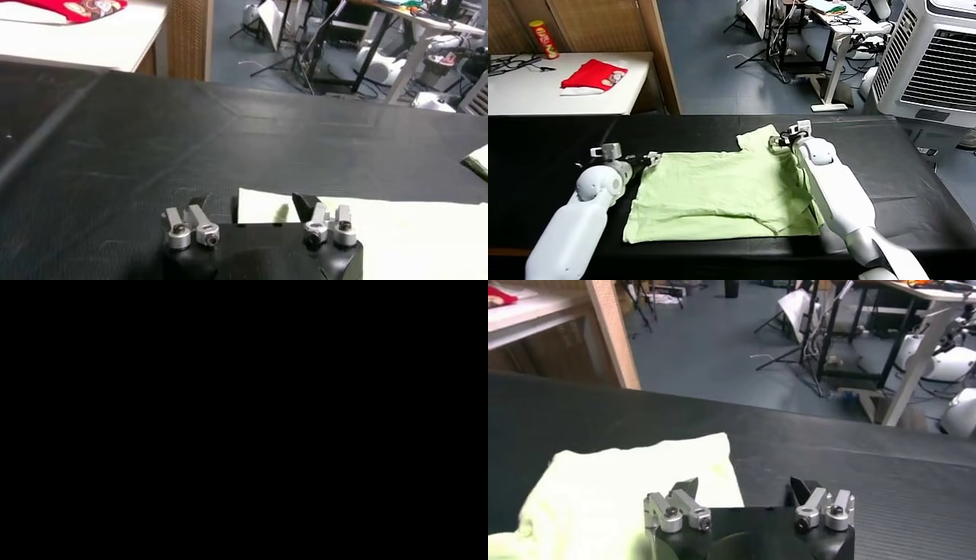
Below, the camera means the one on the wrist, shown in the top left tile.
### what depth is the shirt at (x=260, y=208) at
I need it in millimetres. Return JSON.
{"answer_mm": 222}

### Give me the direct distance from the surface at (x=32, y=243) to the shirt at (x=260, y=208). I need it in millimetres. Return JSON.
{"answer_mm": 170}

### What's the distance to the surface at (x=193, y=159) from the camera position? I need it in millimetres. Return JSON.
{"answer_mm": 260}

